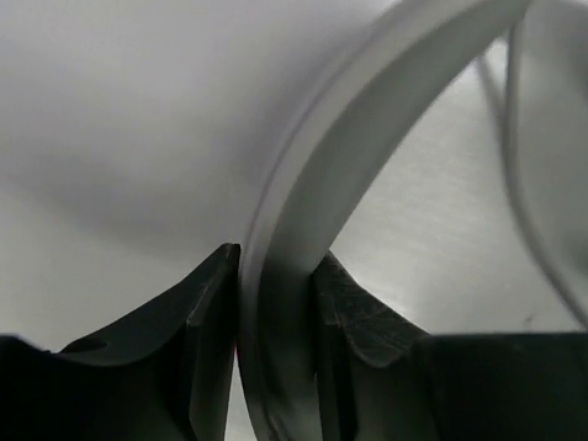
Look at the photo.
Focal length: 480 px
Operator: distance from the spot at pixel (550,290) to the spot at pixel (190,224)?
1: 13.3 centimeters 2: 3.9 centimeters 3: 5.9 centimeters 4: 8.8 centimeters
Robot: 1
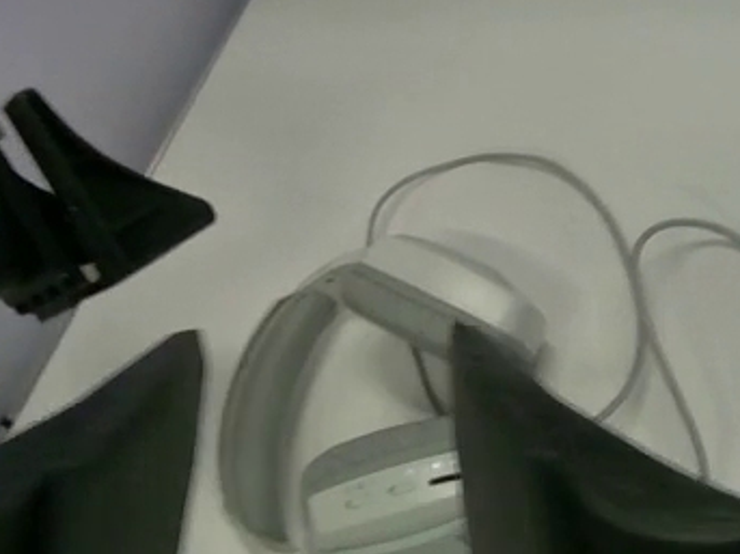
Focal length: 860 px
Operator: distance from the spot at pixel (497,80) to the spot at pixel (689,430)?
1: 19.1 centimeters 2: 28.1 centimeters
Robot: 2
